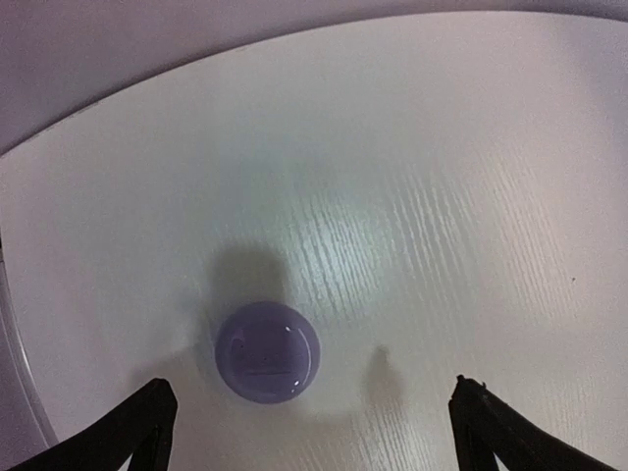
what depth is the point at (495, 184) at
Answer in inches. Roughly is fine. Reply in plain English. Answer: I'd say 7 inches.
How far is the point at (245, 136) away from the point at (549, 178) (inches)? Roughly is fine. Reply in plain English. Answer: roughly 8 inches
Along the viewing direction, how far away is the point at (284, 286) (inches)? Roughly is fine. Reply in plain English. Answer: Somewhere near 6 inches.
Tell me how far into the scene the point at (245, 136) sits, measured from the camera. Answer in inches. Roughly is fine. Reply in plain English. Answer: Around 7 inches.
